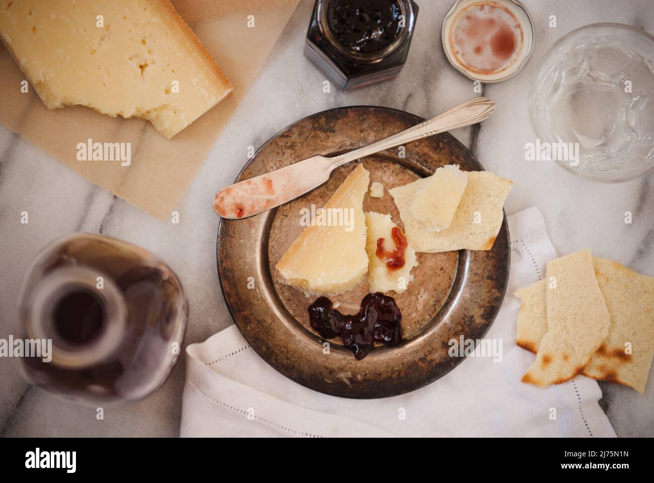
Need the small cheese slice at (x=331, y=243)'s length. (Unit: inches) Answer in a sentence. Based on the photo, the length of the small cheese slice at (x=331, y=243) is estimated at 3.0 inches.
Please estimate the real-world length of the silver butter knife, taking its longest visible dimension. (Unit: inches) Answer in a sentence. The real-world length of the silver butter knife comes to approximately 6.5 inches.
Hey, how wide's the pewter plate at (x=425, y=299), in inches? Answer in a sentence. The width of the pewter plate at (x=425, y=299) is 6.5 inches.
